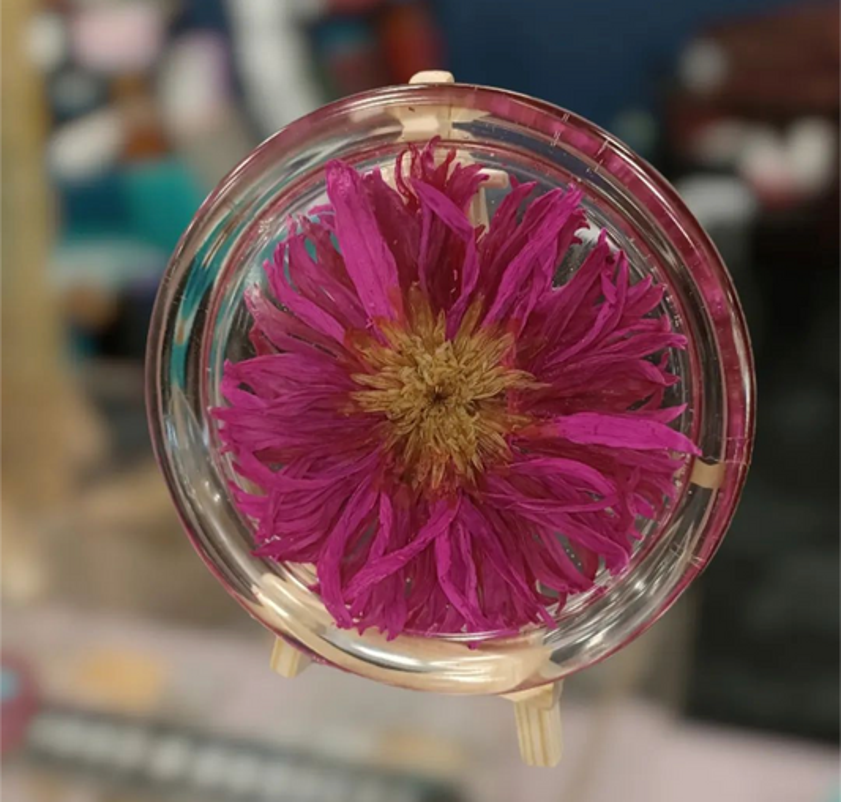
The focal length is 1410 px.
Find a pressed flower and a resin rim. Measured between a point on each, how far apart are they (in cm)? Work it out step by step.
Pressed flower: pixel (448, 403), depth ≈ 19.3 cm
Resin rim: pixel (456, 654), depth ≈ 20.2 cm
Gap across the image ≈ 3.6 cm
Depth gap = 20.2 - 19.3 = 0.9 cm
Straight-line distance = √(gap across the image² + depth gap²) = √(3.6² + 0.9²) = 3.7 cm
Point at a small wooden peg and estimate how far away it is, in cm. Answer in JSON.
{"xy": [540, 725], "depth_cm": 21.3}
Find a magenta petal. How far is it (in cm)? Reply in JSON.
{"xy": [363, 243], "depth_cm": 18.4}
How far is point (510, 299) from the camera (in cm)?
18.3
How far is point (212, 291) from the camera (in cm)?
20.6
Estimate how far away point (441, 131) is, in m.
0.193
